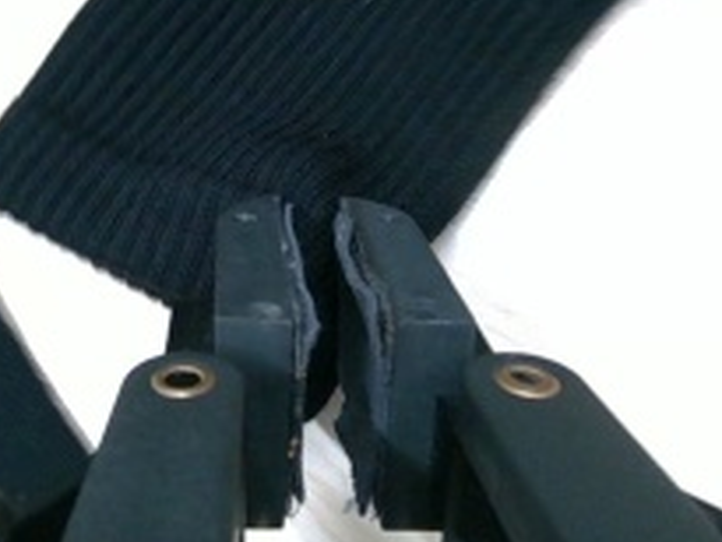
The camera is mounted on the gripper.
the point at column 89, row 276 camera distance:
4.5 inches
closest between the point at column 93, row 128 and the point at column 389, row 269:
The point at column 389, row 269
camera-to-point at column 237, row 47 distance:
4.7 inches
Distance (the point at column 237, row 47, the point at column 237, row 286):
2.3 inches
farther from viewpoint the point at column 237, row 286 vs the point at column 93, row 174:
The point at column 93, row 174
